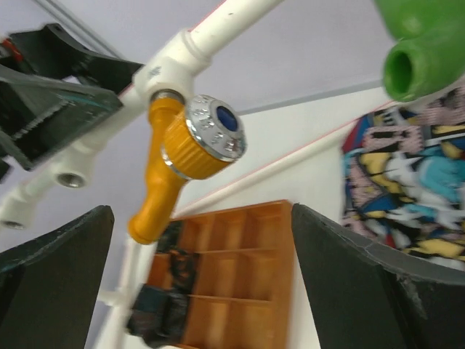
Determine how far the end effector tips are from the orange-yellow faucet.
=> 3.2 cm
